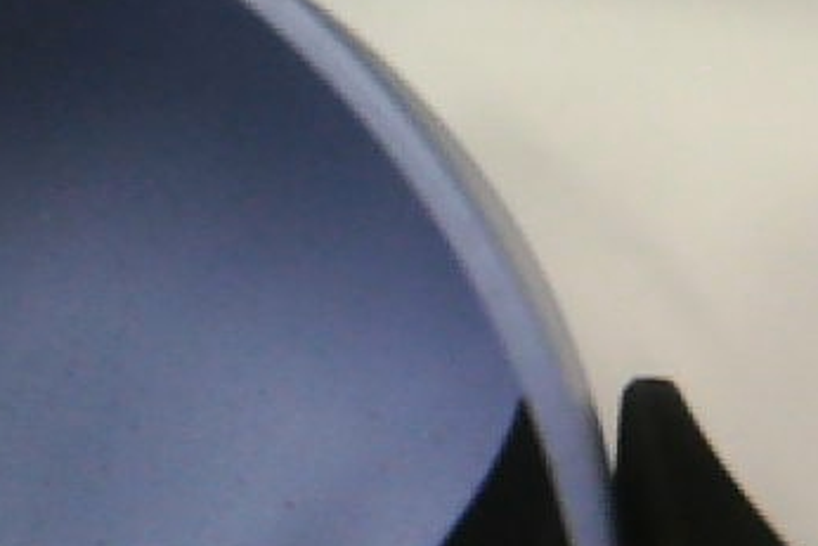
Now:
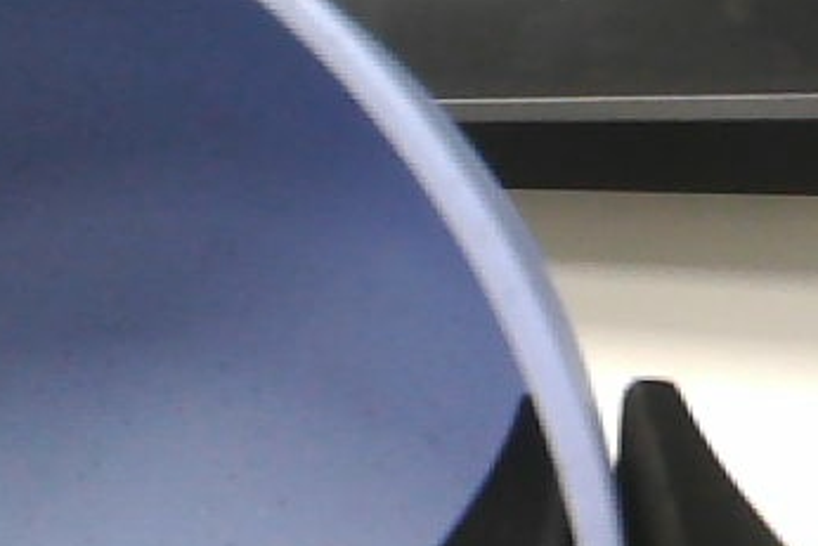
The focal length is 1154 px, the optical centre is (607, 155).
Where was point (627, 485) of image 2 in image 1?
on the gripper
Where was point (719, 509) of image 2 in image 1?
on the gripper
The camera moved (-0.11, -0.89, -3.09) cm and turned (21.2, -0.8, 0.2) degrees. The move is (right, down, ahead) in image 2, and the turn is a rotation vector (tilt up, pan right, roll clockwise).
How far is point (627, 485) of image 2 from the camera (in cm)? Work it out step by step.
Same point in image 1: it moves with the camera, so can't triangulate
Depth by eye ≈ 9.3 cm
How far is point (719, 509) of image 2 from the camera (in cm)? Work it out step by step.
Same point in image 1: it moves with the camera, so can't triangulate
Depth by eye ≈ 8.8 cm
